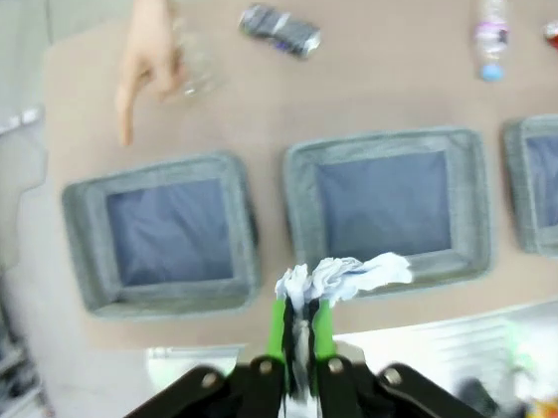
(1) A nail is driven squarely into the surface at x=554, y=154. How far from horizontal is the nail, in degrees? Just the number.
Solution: 88
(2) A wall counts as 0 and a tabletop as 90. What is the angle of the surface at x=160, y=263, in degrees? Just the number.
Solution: 89
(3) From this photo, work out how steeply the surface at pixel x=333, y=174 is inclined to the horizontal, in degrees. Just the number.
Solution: 2
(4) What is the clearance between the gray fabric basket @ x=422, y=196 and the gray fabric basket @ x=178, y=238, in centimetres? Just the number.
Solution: 5.3
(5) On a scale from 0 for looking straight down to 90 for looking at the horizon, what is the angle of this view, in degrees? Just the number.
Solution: 6
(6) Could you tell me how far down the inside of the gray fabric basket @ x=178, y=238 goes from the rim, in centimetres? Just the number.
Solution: 7.8
